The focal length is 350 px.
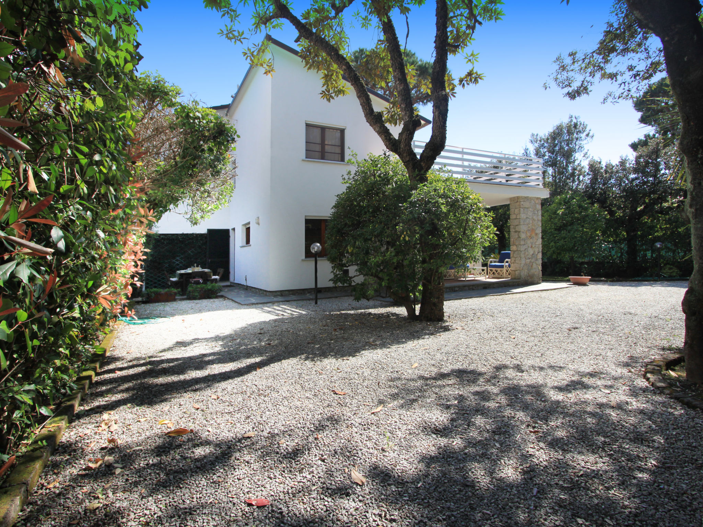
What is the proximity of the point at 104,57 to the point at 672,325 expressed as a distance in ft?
26.2

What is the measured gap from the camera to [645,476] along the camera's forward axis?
196cm

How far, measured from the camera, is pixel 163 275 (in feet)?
40.8

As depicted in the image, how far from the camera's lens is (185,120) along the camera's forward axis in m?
6.95

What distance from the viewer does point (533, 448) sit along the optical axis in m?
2.24

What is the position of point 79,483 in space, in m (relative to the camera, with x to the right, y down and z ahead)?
(-1.50, 1.21, 1.94)

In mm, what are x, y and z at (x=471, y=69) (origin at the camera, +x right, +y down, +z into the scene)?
(2407, -3902, 7055)

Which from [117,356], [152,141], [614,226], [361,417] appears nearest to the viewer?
[361,417]

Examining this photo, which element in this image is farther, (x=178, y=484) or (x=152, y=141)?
(x=152, y=141)

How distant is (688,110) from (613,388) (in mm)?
2587

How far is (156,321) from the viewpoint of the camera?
270 inches

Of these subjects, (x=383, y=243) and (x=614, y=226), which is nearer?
(x=383, y=243)

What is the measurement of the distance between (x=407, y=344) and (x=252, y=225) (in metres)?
7.79

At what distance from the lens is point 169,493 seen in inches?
73.2

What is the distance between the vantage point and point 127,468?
2.08m

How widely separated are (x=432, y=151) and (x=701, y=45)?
3663 millimetres

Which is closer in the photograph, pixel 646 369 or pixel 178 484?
pixel 178 484

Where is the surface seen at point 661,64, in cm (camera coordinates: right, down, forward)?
(548, -352, 621)

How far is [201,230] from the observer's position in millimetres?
16156

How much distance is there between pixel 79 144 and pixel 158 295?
8.32 m

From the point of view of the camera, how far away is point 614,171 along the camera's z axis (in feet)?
64.4

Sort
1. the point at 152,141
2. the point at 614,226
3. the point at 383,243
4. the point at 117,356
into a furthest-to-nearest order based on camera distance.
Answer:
the point at 614,226, the point at 152,141, the point at 383,243, the point at 117,356

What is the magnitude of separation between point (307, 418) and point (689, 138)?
4109 mm
